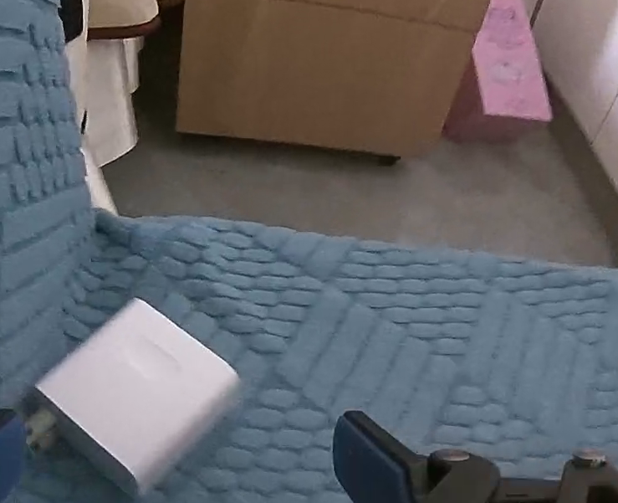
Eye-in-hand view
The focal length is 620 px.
> What distance is point (144, 147) from the camera at? [centimeters] Roughly is fine.
88
> What distance is point (140, 450) from the camera at? [centimeters] Roughly is fine.
18
> What distance is point (124, 395) from the camera at? [centimeters] Roughly is fine.
19
> What distance is point (439, 397) from the camera at? [centimeters] Roughly is fine.
24
